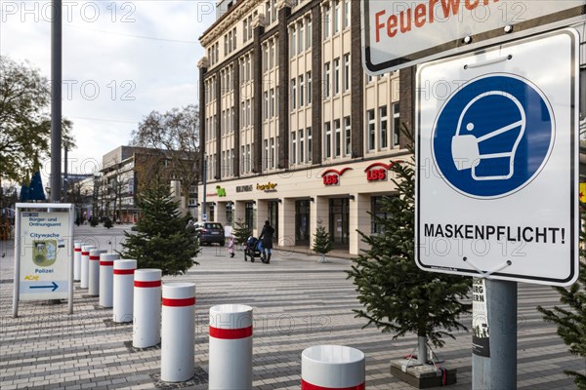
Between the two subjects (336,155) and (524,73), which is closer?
(524,73)

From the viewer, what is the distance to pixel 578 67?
118 centimetres

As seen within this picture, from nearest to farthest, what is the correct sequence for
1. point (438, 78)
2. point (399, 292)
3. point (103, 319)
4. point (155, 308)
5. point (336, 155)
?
point (438, 78) < point (399, 292) < point (155, 308) < point (103, 319) < point (336, 155)

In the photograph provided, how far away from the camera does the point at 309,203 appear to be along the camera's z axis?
1359 inches

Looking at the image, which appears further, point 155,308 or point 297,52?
point 297,52

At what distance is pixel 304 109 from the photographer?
32.0m

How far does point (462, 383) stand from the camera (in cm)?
538

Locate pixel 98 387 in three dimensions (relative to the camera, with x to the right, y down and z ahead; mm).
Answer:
(-2103, 2082, 5242)

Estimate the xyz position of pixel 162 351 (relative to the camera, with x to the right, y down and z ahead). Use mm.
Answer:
(-1461, 1756, 5441)

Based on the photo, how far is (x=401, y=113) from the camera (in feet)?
74.8

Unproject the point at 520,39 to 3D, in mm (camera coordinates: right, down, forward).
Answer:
(602, -413, 1288)

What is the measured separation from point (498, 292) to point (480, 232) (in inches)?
6.7

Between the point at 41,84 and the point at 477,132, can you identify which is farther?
the point at 41,84

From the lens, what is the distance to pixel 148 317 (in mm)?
6766

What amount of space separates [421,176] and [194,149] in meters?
59.5

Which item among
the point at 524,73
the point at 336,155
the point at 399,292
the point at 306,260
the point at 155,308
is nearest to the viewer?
the point at 524,73

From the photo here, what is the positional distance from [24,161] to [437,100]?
136ft

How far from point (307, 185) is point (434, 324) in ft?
84.7

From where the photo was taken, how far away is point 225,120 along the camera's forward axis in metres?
45.6

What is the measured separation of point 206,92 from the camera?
4981 centimetres

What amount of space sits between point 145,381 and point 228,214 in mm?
41935

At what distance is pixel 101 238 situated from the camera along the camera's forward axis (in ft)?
133

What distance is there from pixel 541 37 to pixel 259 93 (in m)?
37.9
